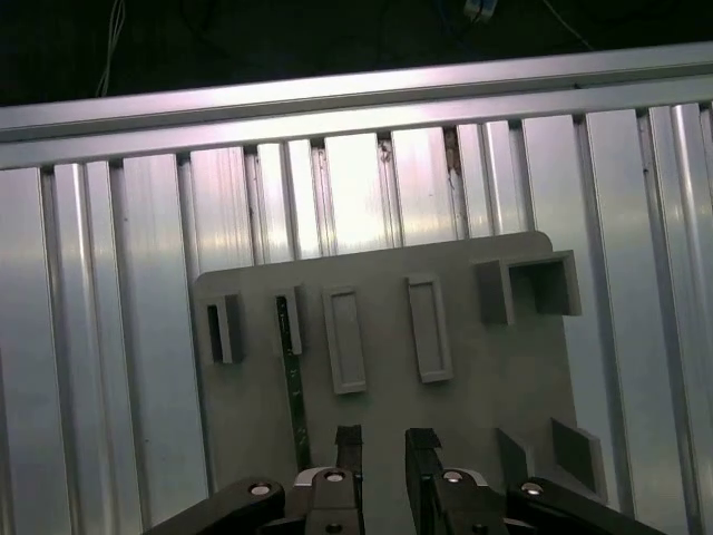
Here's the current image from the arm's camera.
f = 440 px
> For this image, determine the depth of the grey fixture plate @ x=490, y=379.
24.9 cm from the camera.
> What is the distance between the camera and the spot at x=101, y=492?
Estimated at 25.0 cm.
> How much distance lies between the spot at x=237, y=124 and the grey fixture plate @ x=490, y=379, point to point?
roughly 20.8 cm
